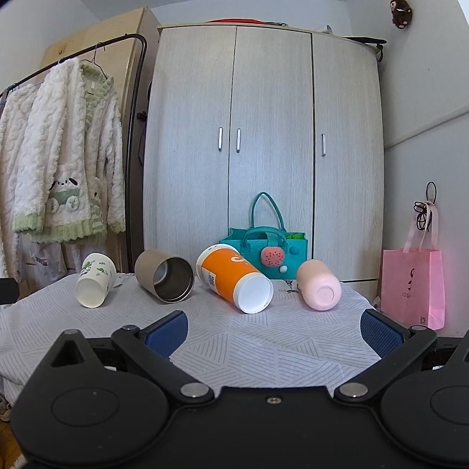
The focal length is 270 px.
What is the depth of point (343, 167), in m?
1.096
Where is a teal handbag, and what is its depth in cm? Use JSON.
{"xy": [276, 251], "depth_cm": 87.5}
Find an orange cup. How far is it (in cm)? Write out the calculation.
Pixel: (220, 267)
Opposite edges: (220, 295), (249, 263)
Apparent size = √((249 − 220)² + (295 − 263)²) = 43 px
Physical size ≈ 6.7 cm
Depth = focal length × physical size / apparent size = 270 × 6.7 / 43 = 42.1 cm
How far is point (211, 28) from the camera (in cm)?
87.7
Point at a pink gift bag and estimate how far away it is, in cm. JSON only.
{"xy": [413, 279], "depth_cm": 82.8}
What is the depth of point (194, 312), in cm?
36.7
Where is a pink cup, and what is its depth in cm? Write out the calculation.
Pixel: (320, 289)
Opposite edges: (303, 297), (332, 273)
Apparent size = √((332 − 303)² + (297 − 273)²) = 38 px
Physical size ≈ 5.6 cm
Depth = focal length × physical size / apparent size = 270 × 5.6 / 38 = 39.8 cm
